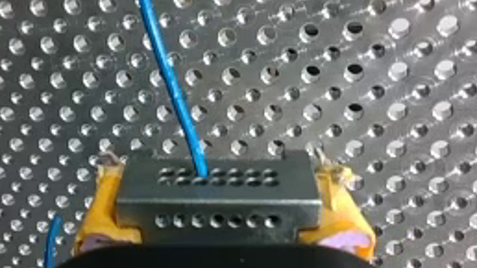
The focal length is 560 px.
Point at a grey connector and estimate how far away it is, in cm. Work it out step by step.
Location: (215, 187)
Edges: (115, 207), (318, 195)
Apparent size = √((318 - 115)² + (207 - 195)²) = 203 px
Physical size ≈ 4.3 cm
Distance from the camera = focal length × physical size / apparent size = 560 × 4.3 / 203 = 11.9 cm
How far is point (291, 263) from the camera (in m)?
0.09
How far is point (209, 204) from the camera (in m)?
0.12
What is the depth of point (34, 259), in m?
0.38
